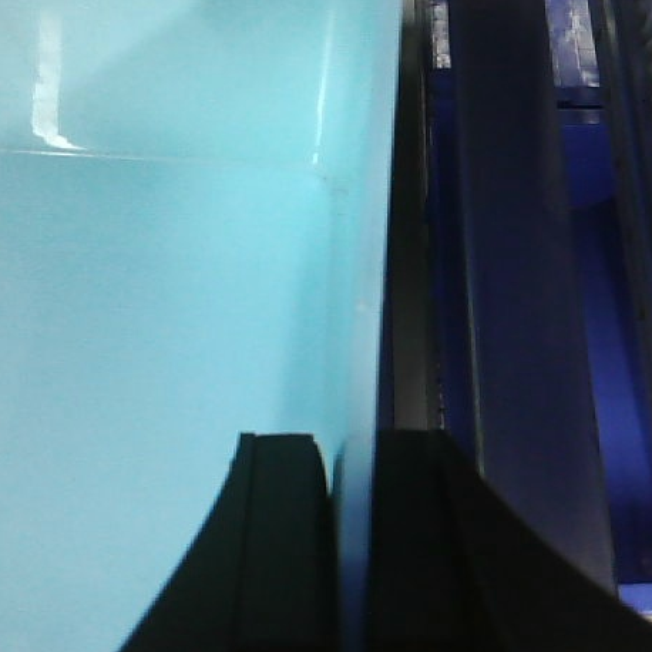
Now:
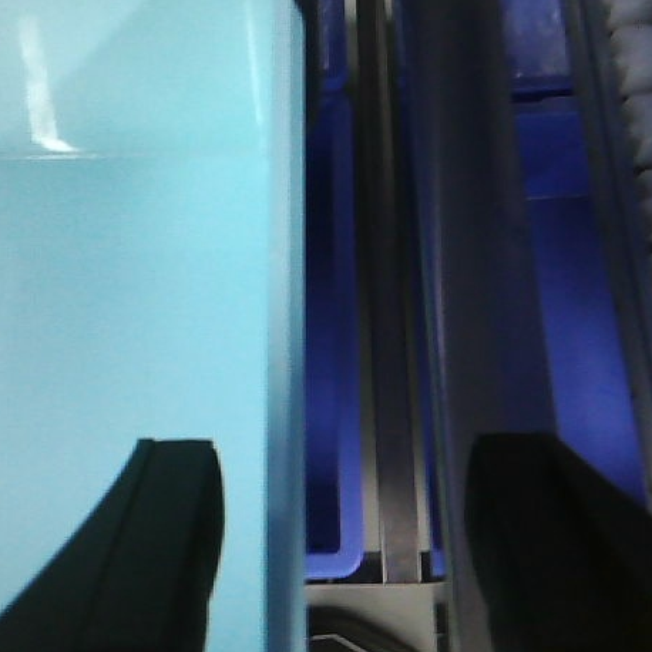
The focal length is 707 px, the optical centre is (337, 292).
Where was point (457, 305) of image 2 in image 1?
[497, 304]
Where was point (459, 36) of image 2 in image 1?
[503, 35]
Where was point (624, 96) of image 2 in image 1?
out of view
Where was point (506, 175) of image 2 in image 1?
[548, 177]
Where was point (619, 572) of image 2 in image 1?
on the gripper
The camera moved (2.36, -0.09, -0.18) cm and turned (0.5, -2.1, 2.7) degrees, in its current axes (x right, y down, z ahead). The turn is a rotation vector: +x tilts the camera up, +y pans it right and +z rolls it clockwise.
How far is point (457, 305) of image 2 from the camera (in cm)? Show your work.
Same point in image 1: (497, 304)
Lens distortion: small
Corrected for the turn = (497, 304) rotated by (-0.5, 2.1, -2.7) degrees = (525, 302)
Parallax in x = 525 - 457 = 68 px
Pixels from centre = 525 - 337 = 188 px
Depth = (focal length * move right - pixels from centre * move ahead) / parallax = (707 * 2.36 - 188 * (-0.18)) / 68 = (1668.52 - (-33.84)) / 68 = 1702.36 / 68 = 25.0 cm
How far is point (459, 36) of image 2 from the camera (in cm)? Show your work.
Same point in image 1: (503, 35)
Lens distortion: small
Corrected for the turn = (503, 35) rotated by (-0.5, 2.1, -2.7) degrees = (518, 32)
Parallax in x = 518 - 459 = 59 px
Pixels from centre = 518 - 337 = 181 px
Depth = (focal length * move right - pixels from centre * move ahead) / parallax = (707 * 2.36 - 181 * (-0.18)) / 59 = (1668.52 - (-32.58)) / 59 = 1701.1 / 59 = 28.8 cm
